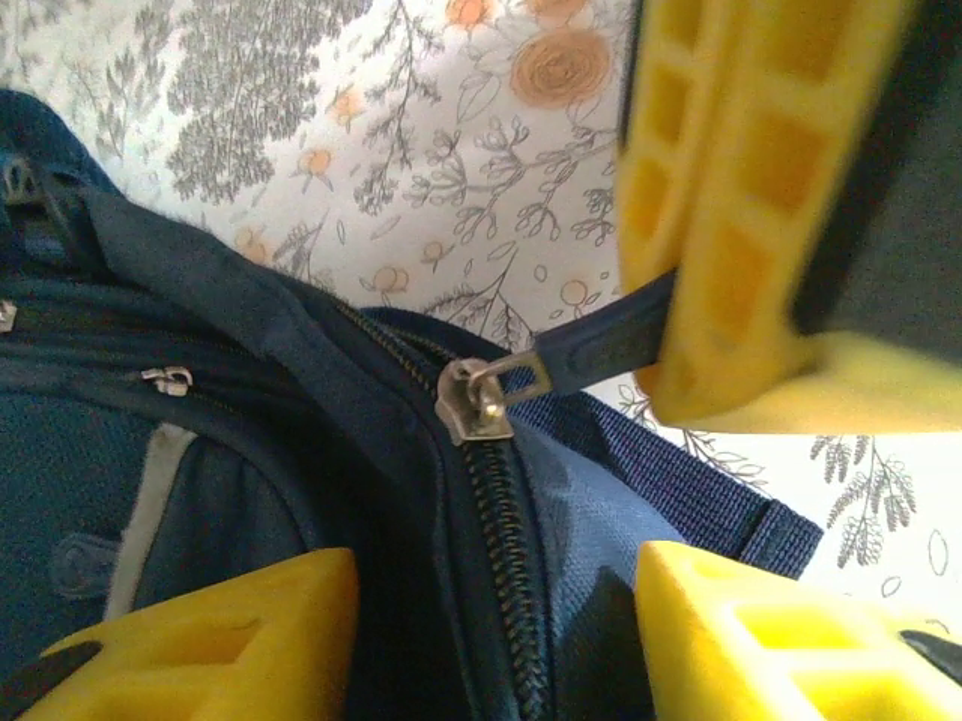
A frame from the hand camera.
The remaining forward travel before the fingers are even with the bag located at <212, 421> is 4.1 centimetres.
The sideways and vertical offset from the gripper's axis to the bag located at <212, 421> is 6.3 centimetres left and 0.3 centimetres up.
